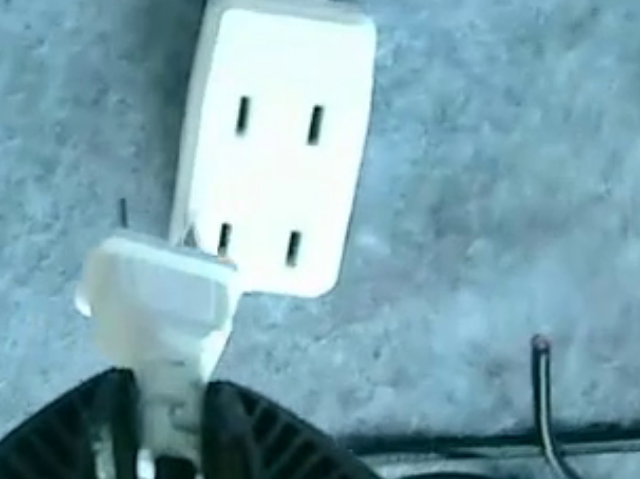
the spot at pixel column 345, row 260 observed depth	19.1 centimetres
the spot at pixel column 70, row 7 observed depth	16.1 centimetres
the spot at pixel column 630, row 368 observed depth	21.4 centimetres
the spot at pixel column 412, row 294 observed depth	19.7 centimetres
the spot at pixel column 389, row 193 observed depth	18.6 centimetres
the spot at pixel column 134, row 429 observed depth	11.7 centimetres
